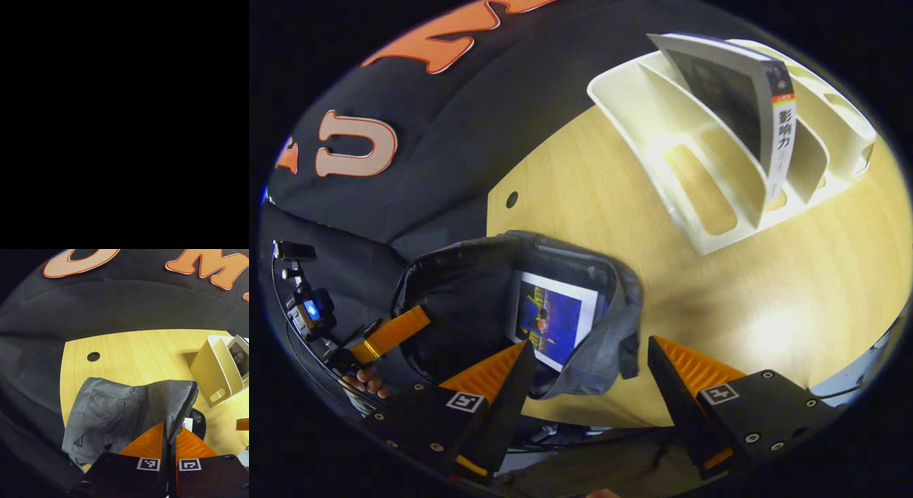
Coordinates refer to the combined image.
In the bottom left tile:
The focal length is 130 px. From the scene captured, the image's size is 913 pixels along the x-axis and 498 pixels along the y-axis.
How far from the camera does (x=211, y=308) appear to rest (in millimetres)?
483

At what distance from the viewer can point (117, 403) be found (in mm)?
390

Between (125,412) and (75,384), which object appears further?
(75,384)

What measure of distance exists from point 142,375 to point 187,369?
0.693 ft

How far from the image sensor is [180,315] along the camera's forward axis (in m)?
0.556

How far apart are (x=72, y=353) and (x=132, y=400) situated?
1.282 feet

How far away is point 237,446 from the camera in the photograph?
0.266m

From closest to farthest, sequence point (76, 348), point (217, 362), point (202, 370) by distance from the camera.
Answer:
point (217, 362)
point (202, 370)
point (76, 348)

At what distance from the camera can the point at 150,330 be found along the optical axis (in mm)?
657

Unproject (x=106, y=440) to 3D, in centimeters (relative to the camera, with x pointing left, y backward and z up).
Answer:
(6.6, -31.0, -21.0)

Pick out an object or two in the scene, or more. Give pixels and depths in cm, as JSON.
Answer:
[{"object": "bookshelf", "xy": [215, 373], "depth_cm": 34.9}, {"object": "wooden table", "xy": [136, 349], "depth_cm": 57.7}, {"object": "grey schoolbag", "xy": [121, 408], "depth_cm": 37.7}]

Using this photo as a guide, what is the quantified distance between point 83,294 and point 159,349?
1.485 ft

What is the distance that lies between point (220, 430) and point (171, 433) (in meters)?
0.430

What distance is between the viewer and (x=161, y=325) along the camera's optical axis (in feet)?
2.084

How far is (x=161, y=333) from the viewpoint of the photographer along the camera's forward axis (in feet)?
2.144

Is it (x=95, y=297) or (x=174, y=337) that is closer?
(x=95, y=297)

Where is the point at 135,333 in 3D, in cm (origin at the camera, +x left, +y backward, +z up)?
(-4.9, -64.6, 24.2)

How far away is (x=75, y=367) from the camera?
0.520 meters
